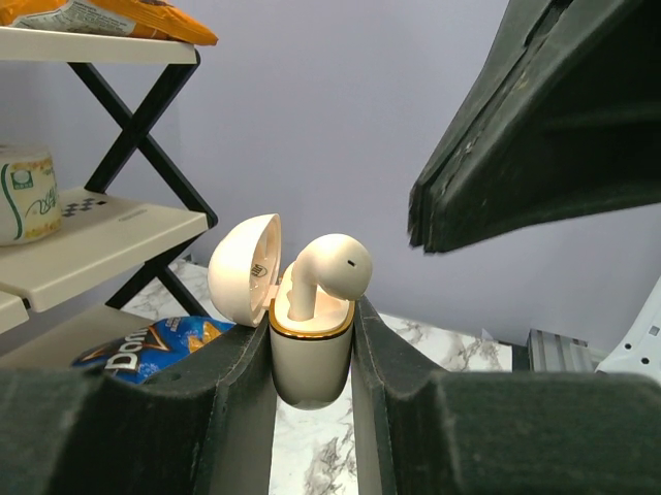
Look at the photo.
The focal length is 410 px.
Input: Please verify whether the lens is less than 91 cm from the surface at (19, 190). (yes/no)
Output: yes
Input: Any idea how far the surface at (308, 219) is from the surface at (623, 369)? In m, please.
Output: 0.557 m
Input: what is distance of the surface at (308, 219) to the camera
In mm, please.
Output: 799 mm
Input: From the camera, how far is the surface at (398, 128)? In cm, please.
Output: 67.1 cm
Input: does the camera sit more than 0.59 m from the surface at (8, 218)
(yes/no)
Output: no
